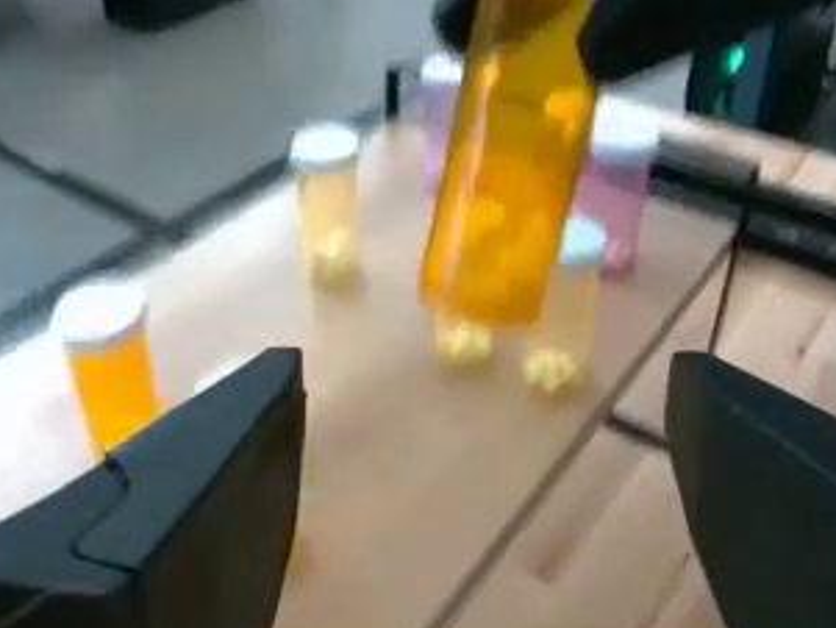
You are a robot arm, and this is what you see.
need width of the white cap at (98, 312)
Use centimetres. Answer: I'd put it at 2.7 centimetres.
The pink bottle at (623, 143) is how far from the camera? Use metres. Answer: The pink bottle at (623, 143) sits about 0.353 metres away.
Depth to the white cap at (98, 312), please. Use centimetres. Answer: Depth: 26.1 centimetres.
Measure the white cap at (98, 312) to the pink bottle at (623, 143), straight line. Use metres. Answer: It comes to 0.205 metres.
